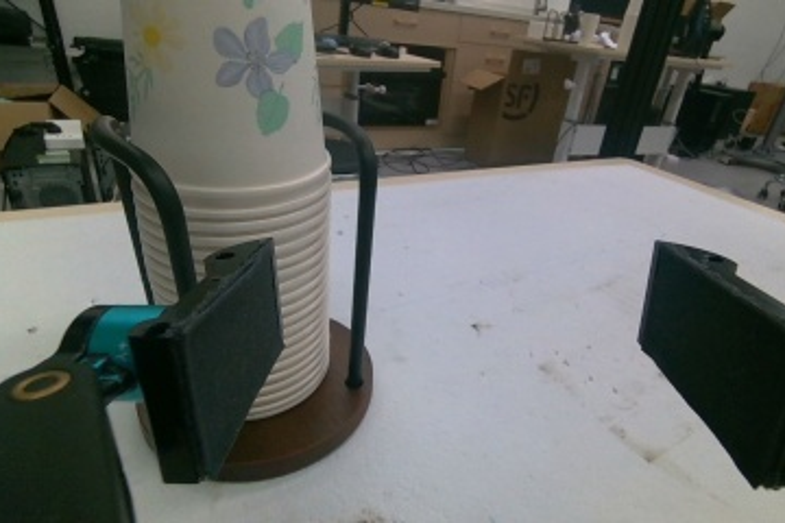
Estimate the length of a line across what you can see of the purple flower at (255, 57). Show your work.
Physical size ≈ 2.0 cm
Edge pixels: (228, 59), (293, 55)
Size in pixels = √((293 − 228)² + (59 − 55)²) = 65 px
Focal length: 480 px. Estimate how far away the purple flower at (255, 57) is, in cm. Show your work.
Distance from the camera = focal length × physical size / size in pixels = 480 × 2.0 / 65 = 14.8 cm
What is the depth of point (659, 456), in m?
0.23
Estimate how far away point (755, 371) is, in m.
0.07
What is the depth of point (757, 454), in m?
0.07
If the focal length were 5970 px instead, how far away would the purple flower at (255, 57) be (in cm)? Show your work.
Distance from the camera = focal length × physical size / size in pixels = 5970 × 2.0 / 65 = 183.7 cm
